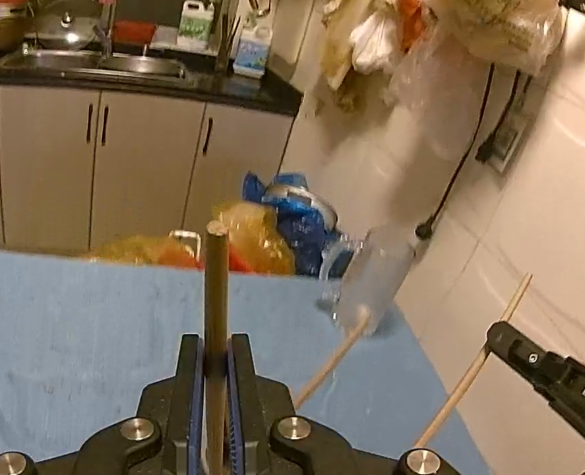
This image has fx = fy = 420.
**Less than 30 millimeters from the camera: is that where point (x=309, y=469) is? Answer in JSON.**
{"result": false}

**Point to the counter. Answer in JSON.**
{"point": [100, 83]}

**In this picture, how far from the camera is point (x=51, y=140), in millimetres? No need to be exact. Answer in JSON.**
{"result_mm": 1219}

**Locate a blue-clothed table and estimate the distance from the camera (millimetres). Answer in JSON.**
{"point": [57, 330], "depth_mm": 434}

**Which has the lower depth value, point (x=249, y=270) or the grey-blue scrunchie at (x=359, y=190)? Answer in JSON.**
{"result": null}

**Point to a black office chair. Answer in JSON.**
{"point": null}

